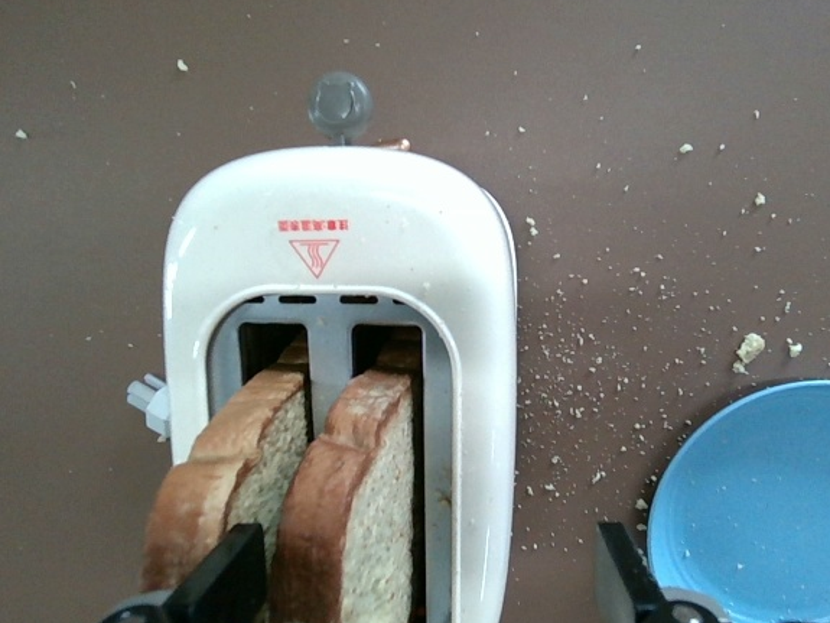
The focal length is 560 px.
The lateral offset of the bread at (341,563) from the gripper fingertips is 0.8 in left.
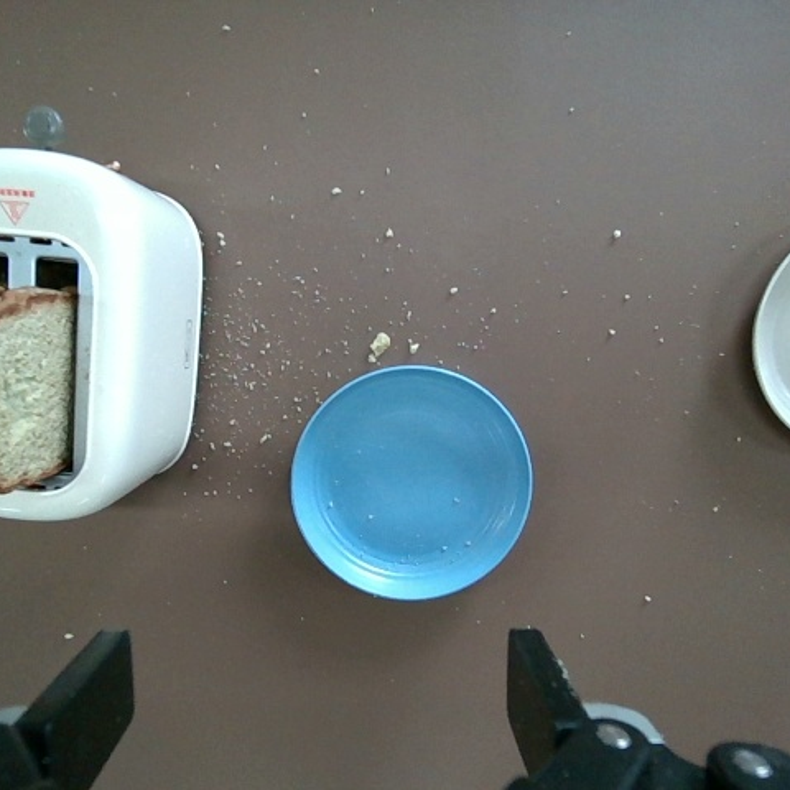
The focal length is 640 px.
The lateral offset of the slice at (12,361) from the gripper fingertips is 6.7 in left.
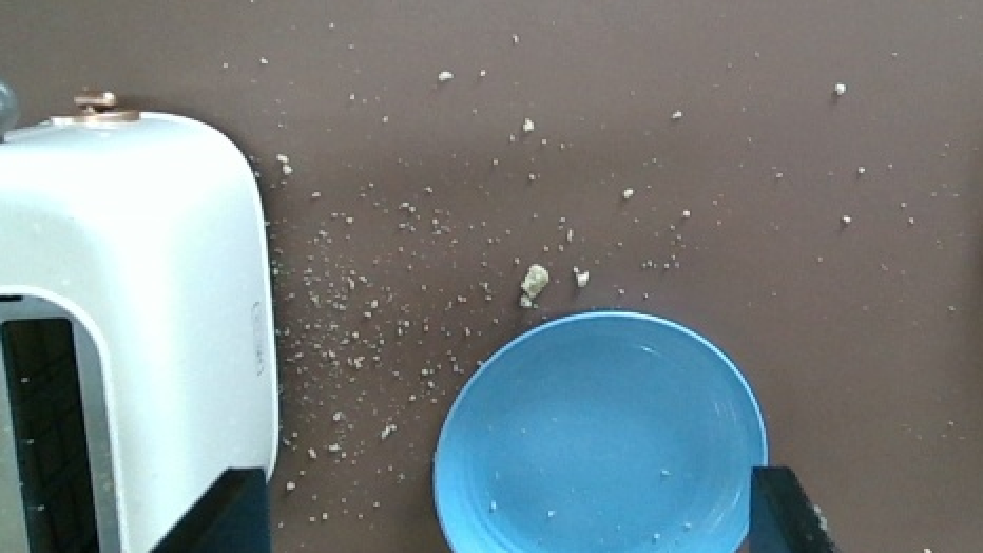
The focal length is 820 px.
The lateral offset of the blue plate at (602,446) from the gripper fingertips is 1.3 in right.
